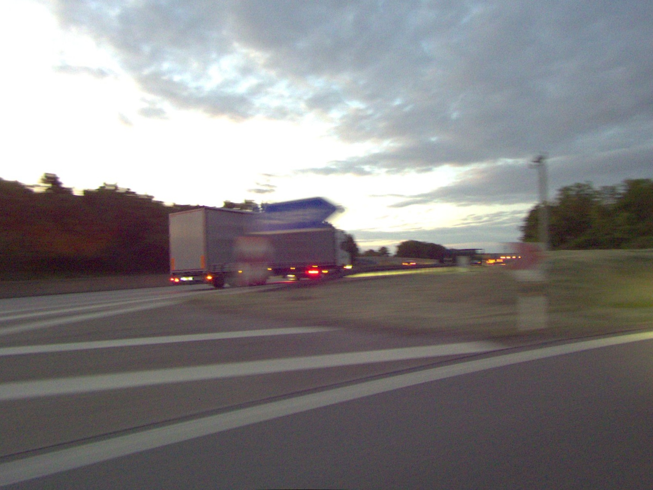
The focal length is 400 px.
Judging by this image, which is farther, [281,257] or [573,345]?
[281,257]

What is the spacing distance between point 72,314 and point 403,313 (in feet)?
24.9

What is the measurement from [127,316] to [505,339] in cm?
768

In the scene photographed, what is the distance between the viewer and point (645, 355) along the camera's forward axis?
6.13m

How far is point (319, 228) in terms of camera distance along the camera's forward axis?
447 inches

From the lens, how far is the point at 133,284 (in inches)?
1075

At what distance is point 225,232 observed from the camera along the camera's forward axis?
66.0ft

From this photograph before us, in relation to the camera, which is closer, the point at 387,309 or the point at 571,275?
the point at 387,309

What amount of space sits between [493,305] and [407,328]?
5010mm

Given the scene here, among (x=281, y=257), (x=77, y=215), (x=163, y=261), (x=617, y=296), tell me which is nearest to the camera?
(x=617, y=296)

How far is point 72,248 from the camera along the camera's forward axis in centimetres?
4988

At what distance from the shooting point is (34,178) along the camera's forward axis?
182 ft

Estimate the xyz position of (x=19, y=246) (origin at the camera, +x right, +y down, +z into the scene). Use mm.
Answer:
(-36049, 109, 45374)

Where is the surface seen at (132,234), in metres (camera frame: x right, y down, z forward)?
(-28.68, -1.53, 58.01)

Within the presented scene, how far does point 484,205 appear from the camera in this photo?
811 cm

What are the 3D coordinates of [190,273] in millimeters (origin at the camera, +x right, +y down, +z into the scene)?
(-6148, 1249, 17812)

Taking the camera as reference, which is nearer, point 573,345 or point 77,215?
point 573,345

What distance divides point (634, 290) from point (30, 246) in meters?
56.0

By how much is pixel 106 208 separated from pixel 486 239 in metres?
58.5

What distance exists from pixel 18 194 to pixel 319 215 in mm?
53476

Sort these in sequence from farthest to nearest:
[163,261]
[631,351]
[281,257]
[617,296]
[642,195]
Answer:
[642,195] > [281,257] > [163,261] > [617,296] > [631,351]

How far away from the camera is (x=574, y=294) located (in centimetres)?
1200

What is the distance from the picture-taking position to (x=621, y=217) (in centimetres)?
7144
